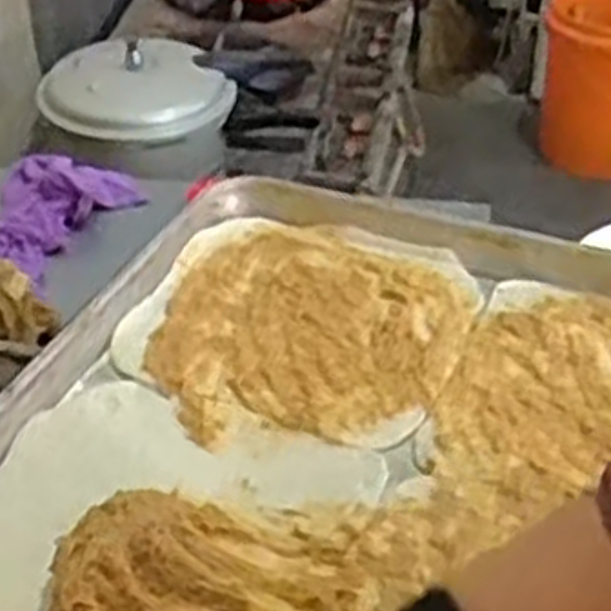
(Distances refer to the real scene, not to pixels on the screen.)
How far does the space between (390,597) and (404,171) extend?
2110 mm

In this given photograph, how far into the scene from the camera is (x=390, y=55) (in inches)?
105.74

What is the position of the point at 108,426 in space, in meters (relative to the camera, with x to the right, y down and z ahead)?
(-0.106, 0.065, 0.630)

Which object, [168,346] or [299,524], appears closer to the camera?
[299,524]

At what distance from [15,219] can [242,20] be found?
1.612 meters

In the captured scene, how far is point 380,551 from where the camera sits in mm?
557

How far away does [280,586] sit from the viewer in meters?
0.540

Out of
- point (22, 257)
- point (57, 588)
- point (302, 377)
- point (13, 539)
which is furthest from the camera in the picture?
point (22, 257)

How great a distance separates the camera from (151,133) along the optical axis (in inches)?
68.48

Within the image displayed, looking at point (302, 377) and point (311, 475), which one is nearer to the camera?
point (311, 475)

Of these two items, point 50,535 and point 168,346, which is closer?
point 50,535

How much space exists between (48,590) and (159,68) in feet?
4.480

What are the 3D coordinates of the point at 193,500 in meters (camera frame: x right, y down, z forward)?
(-0.056, 0.098, 0.585)

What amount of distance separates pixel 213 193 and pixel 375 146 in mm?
1514

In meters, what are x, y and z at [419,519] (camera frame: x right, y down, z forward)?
(0.056, 0.106, 0.578)

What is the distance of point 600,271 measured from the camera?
74.0cm

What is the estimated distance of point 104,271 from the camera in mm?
1059

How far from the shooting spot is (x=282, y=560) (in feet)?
1.818

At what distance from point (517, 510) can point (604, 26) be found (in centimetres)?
231.2

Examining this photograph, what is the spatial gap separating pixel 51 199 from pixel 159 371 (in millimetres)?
417

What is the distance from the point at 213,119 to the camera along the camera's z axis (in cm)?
174.7

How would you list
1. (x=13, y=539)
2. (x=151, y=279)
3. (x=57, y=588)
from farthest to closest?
1. (x=151, y=279)
2. (x=13, y=539)
3. (x=57, y=588)

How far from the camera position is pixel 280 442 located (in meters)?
0.624
